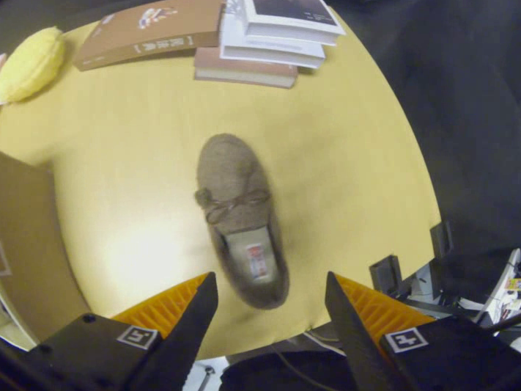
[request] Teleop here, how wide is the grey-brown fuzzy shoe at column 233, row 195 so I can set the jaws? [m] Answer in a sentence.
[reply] A grasp on the grey-brown fuzzy shoe at column 233, row 195 requires a jaw opening of about 0.072m.
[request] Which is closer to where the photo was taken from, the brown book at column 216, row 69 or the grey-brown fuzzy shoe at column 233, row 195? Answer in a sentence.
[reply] Out of the brown book at column 216, row 69 and the grey-brown fuzzy shoe at column 233, row 195, closest to the camera is the grey-brown fuzzy shoe.
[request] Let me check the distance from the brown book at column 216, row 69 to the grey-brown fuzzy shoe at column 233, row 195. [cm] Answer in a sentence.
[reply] The distance from the brown book at column 216, row 69 to the grey-brown fuzzy shoe at column 233, row 195 is 23.4cm.
